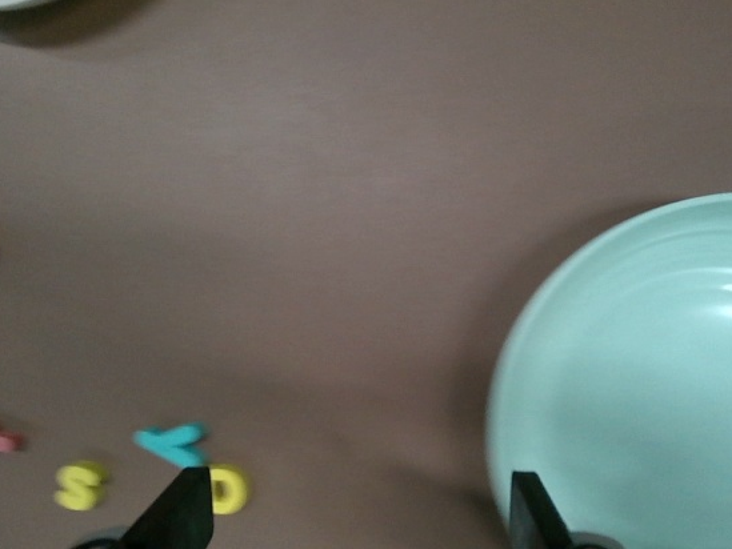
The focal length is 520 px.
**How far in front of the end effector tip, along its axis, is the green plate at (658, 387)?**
Close to 0.067 m.

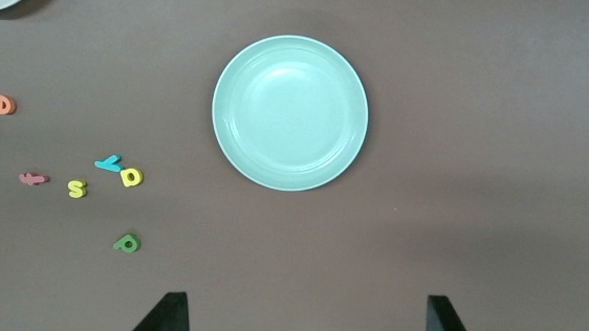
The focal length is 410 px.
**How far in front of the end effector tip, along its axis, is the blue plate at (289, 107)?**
Close to 0.385 m.

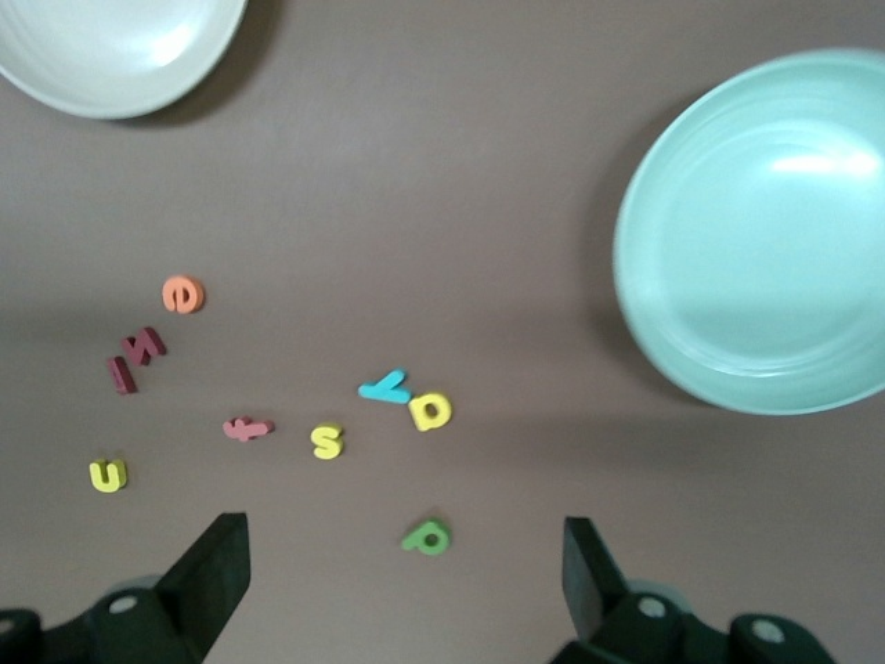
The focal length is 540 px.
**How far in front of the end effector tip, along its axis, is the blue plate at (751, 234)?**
Close to 0.164 m.

